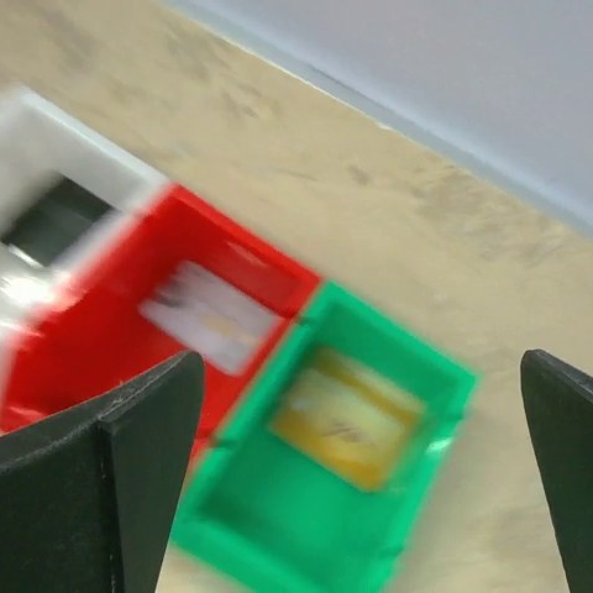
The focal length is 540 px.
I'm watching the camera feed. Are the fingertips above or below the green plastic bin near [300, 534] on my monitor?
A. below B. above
B.
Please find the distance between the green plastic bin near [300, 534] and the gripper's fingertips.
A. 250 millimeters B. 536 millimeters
A.
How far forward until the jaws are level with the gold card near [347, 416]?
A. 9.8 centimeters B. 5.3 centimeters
A.
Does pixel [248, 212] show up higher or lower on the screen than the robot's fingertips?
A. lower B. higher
B.
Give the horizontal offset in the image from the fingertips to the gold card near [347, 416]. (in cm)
Left by 1.2 centimeters.
